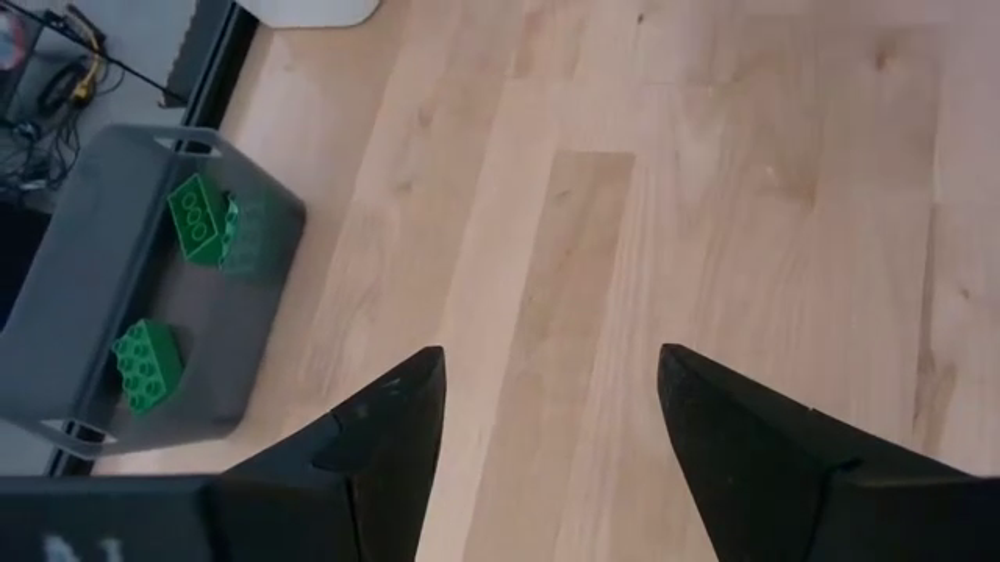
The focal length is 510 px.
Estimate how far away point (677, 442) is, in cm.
9.6
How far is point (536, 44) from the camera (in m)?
0.329
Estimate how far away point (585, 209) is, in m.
0.288
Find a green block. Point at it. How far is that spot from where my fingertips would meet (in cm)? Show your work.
Where the fingertips would meet: pixel (551, 374), depth: about 11.0 cm
Green block: pixel (147, 356), depth: about 34.1 cm
Ahead = object depth - fingertip depth = 34.1 - 11.0 = 23.1 cm
Right of the fingertips: about -25.3 cm
Down from the fingertips: about 2.9 cm
Distance = sqrt(ahead^2 + right^2 + down^2) = sqrt(23.1^2 + (-25.3)^2 + 2.9^2) = 34.4 cm
